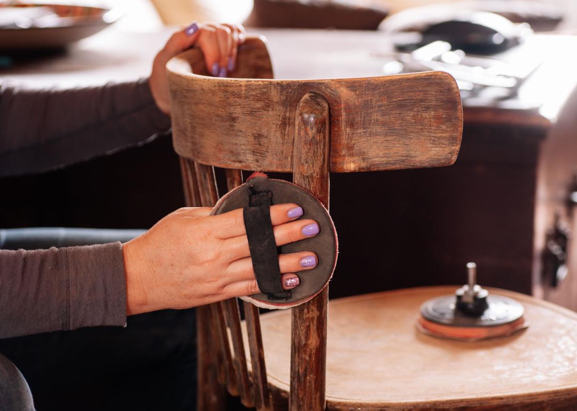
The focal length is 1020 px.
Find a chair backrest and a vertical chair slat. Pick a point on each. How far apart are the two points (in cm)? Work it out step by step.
Chair backrest: at (305, 152), depth ≈ 90.9 cm
Vertical chair slat: at (236, 321), depth ≈ 105.7 cm
Offset across the image ≈ 18.1 cm
Depth offset = 105.7 − 90.9 = 14.8 cm
Straight-line distance = √(offset across the image² + depth offset²) = √(18.1² + 14.8²) = 23.4 cm
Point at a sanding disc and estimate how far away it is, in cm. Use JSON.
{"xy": [308, 244], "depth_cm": 94.2}
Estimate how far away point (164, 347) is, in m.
1.38
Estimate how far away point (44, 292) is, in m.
0.96
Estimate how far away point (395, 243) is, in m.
1.57
